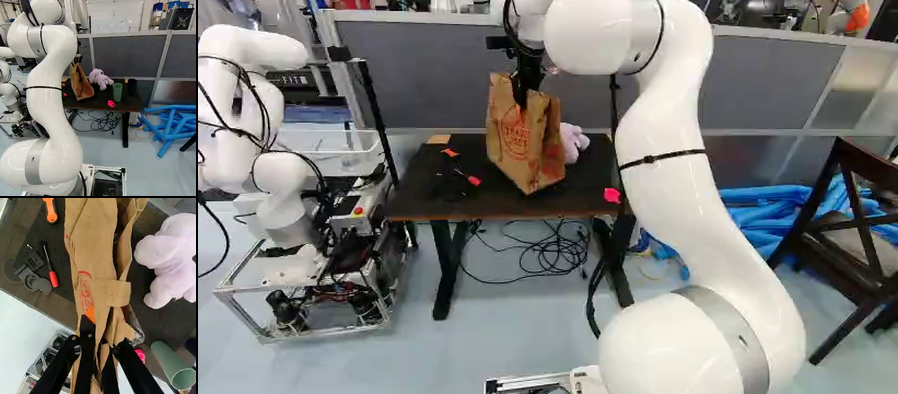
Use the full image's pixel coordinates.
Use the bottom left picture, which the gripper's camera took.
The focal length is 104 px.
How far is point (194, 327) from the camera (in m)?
0.480
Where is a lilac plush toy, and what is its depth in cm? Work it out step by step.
Location: (177, 259)
Endpoints: (169, 216), (184, 298)
Size in pixels = √((184 − 169)² + (298 − 216)²) = 83 px
True size ≈ 25.3 cm
Depth = focal length × true size ÷ size in pixels = 104 × 25.3 ÷ 83 = 31.7 cm
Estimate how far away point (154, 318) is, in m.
0.472
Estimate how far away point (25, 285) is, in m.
0.440
